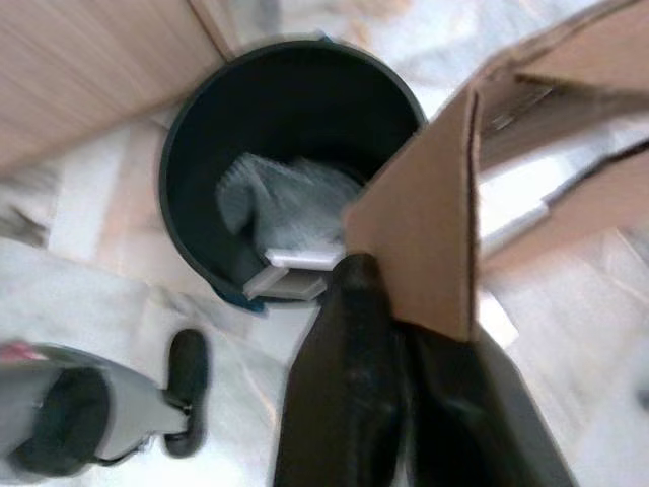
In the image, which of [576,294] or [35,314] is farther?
[35,314]

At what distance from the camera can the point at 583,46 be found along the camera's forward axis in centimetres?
6.8

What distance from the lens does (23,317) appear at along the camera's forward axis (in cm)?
76.0

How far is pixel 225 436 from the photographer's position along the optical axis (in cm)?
66.7

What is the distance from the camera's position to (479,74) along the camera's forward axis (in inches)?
2.58

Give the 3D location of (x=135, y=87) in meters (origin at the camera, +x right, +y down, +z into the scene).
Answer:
(-0.290, -0.240, 0.632)

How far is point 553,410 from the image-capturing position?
61.4cm

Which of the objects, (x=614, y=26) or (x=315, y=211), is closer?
(x=614, y=26)

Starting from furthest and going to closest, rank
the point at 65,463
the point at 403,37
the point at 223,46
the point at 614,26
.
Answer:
the point at 403,37 → the point at 223,46 → the point at 65,463 → the point at 614,26

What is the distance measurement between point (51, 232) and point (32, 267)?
7.2 cm

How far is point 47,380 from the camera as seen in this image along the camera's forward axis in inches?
12.93

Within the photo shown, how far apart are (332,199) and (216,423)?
0.409 m

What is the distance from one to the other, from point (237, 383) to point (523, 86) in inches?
26.74

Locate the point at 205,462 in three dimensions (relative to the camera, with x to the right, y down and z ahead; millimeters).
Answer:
(-191, 353, 667)

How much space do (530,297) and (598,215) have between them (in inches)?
24.45

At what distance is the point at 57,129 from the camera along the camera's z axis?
2.182ft

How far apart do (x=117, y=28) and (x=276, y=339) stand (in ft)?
1.614

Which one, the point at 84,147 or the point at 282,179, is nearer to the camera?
the point at 282,179

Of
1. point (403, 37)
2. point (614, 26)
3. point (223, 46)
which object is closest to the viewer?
point (614, 26)

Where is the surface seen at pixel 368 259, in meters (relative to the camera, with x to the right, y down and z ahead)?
(0.009, 0.003, 0.084)

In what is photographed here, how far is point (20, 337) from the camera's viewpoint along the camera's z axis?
755 mm

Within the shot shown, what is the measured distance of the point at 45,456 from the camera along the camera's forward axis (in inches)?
12.73

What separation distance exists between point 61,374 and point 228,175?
1.046 feet
